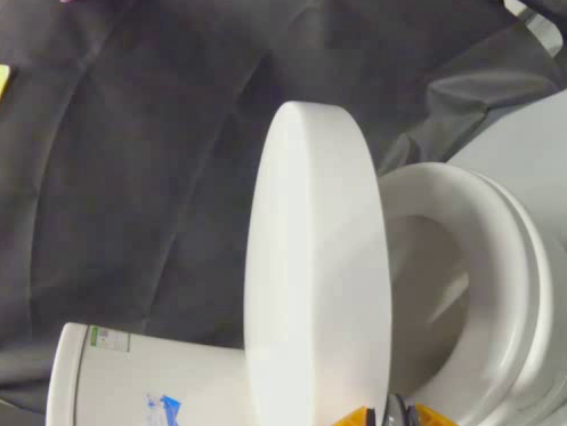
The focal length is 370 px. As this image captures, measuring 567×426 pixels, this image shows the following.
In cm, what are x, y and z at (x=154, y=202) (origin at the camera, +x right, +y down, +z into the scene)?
(-33.2, -3.9, 89.6)

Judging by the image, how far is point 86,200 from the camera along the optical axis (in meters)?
0.83

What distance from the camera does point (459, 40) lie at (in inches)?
28.21

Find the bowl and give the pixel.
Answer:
[436, 305]

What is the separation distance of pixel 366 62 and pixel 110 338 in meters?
0.84

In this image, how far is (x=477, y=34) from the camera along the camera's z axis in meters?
0.69

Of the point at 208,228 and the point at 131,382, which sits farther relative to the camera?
the point at 208,228

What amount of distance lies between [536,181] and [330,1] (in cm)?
64.1

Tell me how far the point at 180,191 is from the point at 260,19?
499 millimetres

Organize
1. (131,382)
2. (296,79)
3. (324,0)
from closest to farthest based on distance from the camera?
1. (131,382)
2. (324,0)
3. (296,79)

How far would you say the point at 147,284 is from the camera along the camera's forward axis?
0.99 meters

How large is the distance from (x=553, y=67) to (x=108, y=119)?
1041mm

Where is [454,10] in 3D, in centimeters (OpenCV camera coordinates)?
(33.2, -55.3, 65.2)

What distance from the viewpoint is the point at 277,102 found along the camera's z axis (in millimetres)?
862

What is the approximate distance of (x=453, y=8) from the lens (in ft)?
2.12

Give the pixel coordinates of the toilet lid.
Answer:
[316,276]

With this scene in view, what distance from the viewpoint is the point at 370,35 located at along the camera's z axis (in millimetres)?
749

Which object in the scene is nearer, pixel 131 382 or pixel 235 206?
pixel 131 382

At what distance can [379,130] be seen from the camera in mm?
933

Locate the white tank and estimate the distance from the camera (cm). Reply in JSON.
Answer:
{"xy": [145, 425], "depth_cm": 41.7}
